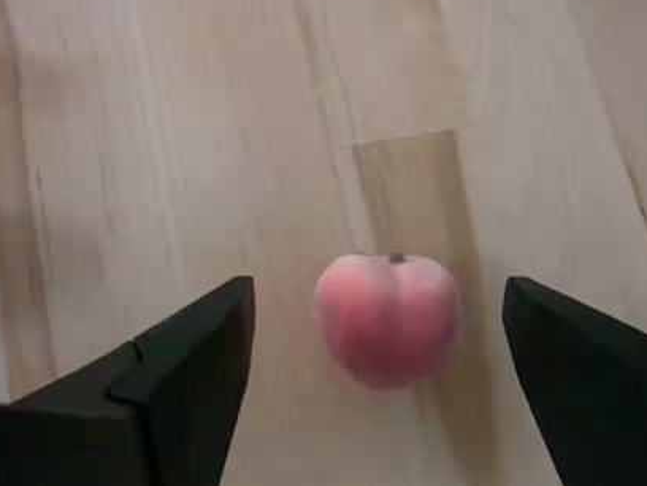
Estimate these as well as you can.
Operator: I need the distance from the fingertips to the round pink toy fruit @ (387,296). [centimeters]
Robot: 0.5 cm
